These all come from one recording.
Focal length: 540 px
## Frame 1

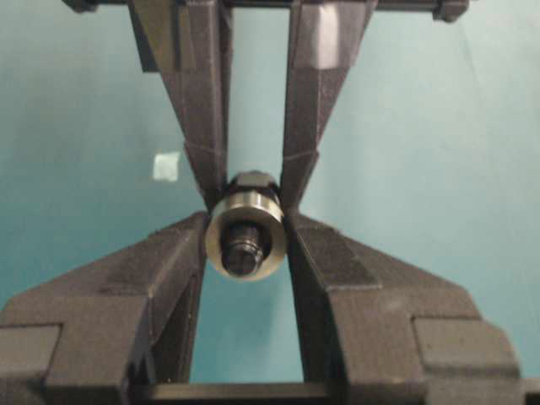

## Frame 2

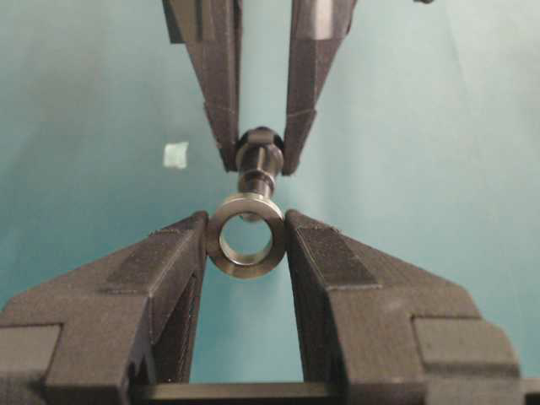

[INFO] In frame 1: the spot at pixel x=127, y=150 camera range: 279 mm
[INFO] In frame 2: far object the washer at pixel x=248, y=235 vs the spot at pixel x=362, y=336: the washer at pixel x=248, y=235
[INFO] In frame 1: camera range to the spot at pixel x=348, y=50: 134 mm
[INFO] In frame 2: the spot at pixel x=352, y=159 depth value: 318 mm
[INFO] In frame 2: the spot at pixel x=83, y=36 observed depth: 338 mm
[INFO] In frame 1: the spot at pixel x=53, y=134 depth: 278 mm
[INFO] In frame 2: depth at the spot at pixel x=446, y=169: 326 mm
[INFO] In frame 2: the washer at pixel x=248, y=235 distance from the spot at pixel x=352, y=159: 81 mm
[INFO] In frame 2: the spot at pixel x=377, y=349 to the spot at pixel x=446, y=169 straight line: 266 mm
